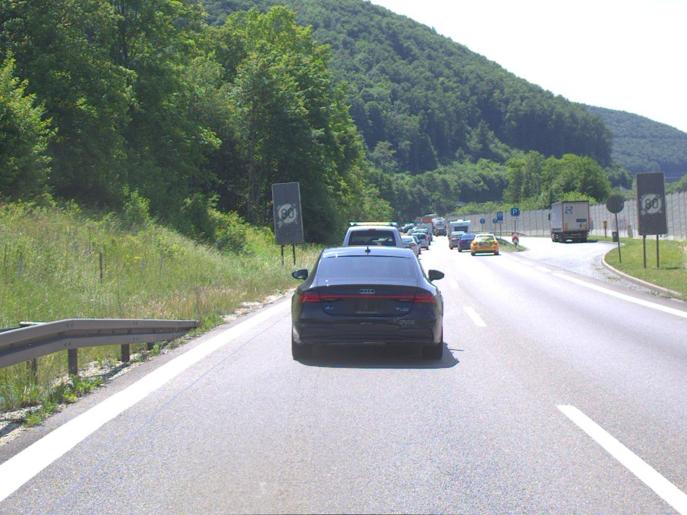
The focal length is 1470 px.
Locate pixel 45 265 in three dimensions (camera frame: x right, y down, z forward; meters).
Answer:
(-5.95, 0.15, 29.37)

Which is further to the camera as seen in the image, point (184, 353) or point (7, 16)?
point (7, 16)

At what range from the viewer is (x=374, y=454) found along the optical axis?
10.3 metres

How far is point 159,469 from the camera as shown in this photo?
9.67m

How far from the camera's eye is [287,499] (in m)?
8.65

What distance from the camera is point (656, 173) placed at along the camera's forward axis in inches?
2113

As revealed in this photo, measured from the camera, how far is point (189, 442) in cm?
1094

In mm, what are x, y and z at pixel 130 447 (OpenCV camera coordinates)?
(-1542, 1368, 10635)

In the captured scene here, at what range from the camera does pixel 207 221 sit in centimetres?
5957

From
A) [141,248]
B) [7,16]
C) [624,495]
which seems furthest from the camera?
[7,16]

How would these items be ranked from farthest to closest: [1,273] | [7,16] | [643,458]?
[7,16]
[1,273]
[643,458]

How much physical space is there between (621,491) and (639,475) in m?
0.58

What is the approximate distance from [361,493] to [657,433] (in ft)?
12.4

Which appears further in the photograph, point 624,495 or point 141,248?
point 141,248

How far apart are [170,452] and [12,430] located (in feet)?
5.96

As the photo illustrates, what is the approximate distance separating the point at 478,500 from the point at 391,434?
2.82 m

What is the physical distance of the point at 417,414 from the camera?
1284 cm

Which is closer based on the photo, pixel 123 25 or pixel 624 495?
pixel 624 495

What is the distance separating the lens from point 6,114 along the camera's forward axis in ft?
144

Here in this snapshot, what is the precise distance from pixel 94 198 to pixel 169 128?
12.3 metres

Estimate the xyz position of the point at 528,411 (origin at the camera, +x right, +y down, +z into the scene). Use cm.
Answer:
(165, 136, 1313)

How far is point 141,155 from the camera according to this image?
177 ft

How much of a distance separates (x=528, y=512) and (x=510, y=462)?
1801 mm
